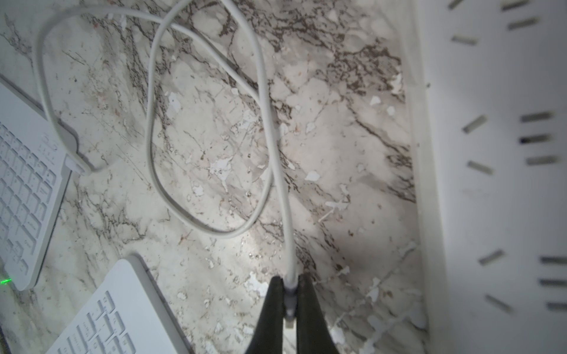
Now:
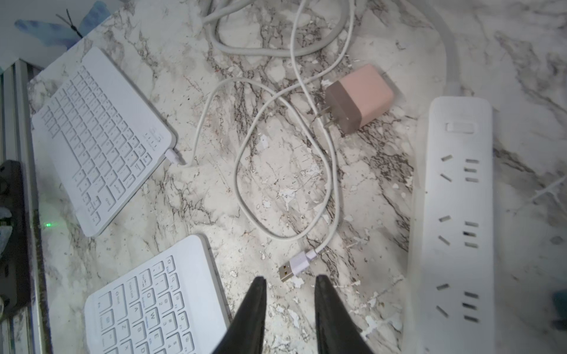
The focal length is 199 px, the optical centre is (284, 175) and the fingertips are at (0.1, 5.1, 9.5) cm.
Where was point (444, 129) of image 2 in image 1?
out of view
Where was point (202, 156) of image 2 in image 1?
[109, 151]
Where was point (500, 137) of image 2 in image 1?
out of view
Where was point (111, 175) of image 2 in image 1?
[22, 211]
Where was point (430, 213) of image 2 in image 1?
[442, 123]
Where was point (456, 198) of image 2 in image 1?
[495, 75]
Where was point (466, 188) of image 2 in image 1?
[511, 44]
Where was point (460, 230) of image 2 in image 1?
[512, 137]
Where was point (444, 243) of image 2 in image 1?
[482, 173]
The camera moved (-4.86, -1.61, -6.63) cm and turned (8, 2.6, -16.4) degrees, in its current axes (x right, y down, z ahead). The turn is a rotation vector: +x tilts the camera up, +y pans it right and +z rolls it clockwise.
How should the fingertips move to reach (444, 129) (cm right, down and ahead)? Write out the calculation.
Match in image 1: out of view, so can't triangulate
Estimated depth ≈ 14.8 cm
Right of the camera ≈ 11.9 cm
Down from the camera ≈ -3.2 cm
Offset = (right, down, depth) − fingertips = (11.9, -3.2, 14.8) − (0.1, 5.1, 9.5) = (11.8, -8.3, 5.3) cm
Between the fingers? no
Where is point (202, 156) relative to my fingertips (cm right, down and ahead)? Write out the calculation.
Match in image 1: (109, 151)
Lens distortion: small
Corrected for the turn = (109, 151) rotated by (-8, -2.6, 16.4) degrees = (107, 128)
Shift in x = 107 − 202 = -95 px
Pixels from centre = 107 − 284 = -177 px
Depth = (focal length × move right − pixels from centre × move ahead) ÷ shift = (199 × (-4.86) − (-177) × (-6.63)) ÷ (-95) = (-967.14 − 1173.51) ÷ (-95) = -2140.65 ÷ (-95) = 22.5 cm
Right of the camera = (x − centre x) × depth ÷ focal length = (202 − 284) × 22.5 ÷ 199 = -9.3 cm
Down from the camera = (y − centre y) × depth ÷ focal length = (156 − 175) × 22.5 ÷ 199 = -2.1 cm
Offset = (right, down, depth) − fingertips = (-9.3, -2.1, 22.5) − (0.1, 5.1, 9.5) = (-9.4, -7.2, 13.0) cm
Between the fingers? no
